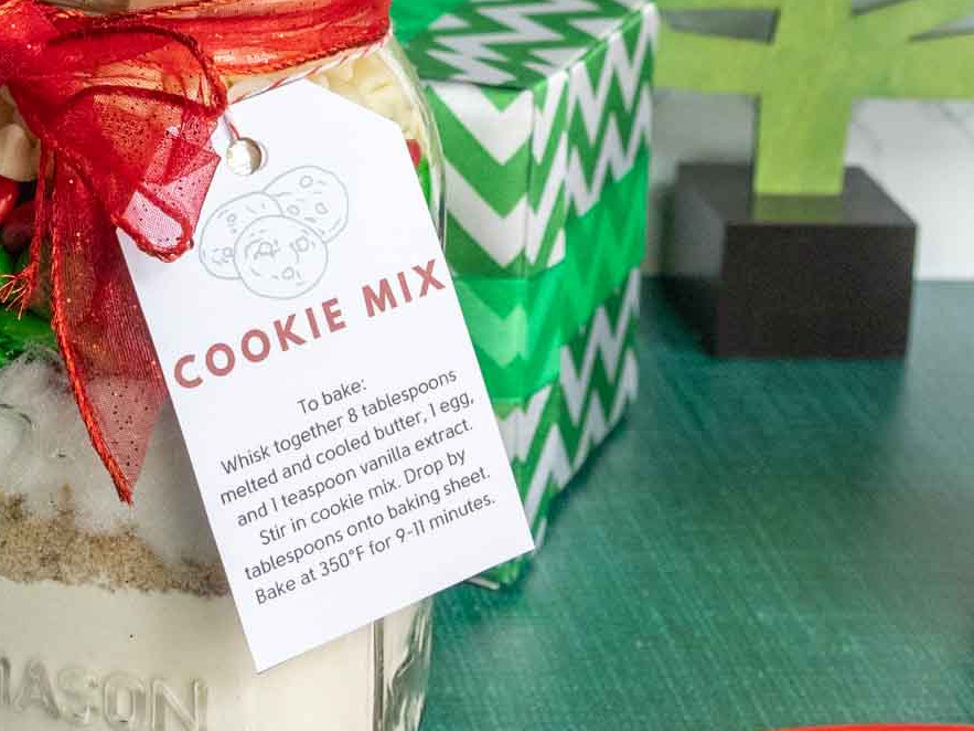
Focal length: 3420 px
What distance separates the white paper tag at pixel <328, 381> from the camera? Reply in plain English.
Roughly 529 mm from the viewpoint.

Could you estimate how far the red organza ribbon is from the camera? Reply in plain English.
Close to 513 mm.

86 mm wide hole, the white paper tag at pixel <328, 381> pass or not
yes

The white paper tag at pixel <328, 381>: how long? Reply in plain English.
83 mm or so.

Which is further into the scene, the glass jar at pixel <11, 486> or the green chevron gift box? Reply in plain English.
The green chevron gift box, I'd say.

Estimate, in the real 3D scene, the distance from the red organza ribbon at pixel <53, 75> to the white paper tag at pixel <328, 381>. Reply in plain English.
The distance is about 64 mm.

